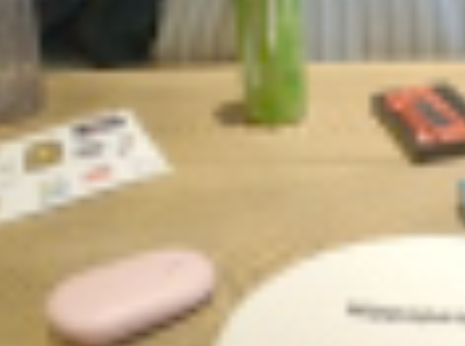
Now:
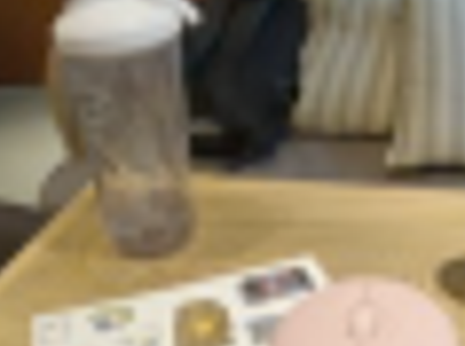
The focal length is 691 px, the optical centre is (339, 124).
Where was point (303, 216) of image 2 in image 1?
[125, 88]
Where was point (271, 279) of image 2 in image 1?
[95, 123]
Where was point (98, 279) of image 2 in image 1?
out of view
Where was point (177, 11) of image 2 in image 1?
out of view
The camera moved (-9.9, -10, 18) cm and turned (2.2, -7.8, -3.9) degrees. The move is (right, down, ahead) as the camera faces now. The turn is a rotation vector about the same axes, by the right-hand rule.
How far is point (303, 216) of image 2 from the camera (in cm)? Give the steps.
In image 1: (125, 88)
Lens distortion: too large to triangulate
Depth ≈ 57.3 cm
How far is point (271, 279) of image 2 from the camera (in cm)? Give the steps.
In image 1: (95, 123)
Lens distortion: too large to triangulate
Depth ≈ 49.4 cm
